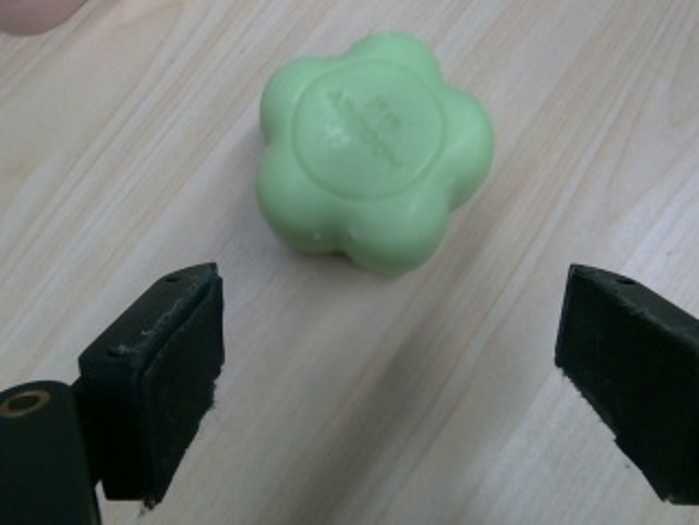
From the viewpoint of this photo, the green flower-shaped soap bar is 0.116 m away.
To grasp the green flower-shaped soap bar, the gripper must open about 0.057 m.
